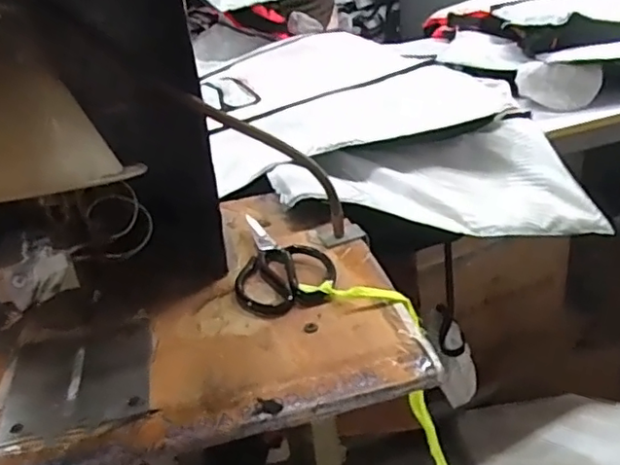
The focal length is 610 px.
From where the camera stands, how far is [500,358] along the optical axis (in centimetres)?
125.9

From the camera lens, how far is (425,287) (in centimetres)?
117.1

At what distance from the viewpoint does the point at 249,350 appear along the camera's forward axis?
1.885 ft

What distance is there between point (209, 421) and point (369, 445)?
77.4 centimetres

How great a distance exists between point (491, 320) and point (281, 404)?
804 mm

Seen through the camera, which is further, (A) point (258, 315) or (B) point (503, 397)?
(B) point (503, 397)

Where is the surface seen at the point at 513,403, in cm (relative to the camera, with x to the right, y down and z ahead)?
(43.6, 36.6, 130.7)

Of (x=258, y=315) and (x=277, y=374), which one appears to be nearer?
(x=277, y=374)

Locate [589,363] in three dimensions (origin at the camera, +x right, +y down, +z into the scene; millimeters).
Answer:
(618, 290, 1350)

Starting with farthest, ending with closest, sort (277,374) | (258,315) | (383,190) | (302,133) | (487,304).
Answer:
(487,304) > (302,133) > (383,190) > (258,315) > (277,374)

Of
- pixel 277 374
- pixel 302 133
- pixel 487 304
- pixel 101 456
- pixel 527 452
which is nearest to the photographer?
pixel 101 456

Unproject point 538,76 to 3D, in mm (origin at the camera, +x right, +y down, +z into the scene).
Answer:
(392, -268, 1047)

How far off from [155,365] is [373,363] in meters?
0.20

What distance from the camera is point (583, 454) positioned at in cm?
103.3

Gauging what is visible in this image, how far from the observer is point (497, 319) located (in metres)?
1.23

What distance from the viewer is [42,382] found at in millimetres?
562

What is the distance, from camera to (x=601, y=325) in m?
1.33

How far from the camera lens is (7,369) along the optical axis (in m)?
0.58

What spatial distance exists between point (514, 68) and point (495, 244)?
0.33 meters

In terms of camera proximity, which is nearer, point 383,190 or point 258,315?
point 258,315

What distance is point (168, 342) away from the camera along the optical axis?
23.51 inches

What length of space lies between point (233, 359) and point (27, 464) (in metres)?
0.19

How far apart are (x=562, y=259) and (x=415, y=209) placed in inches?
23.23
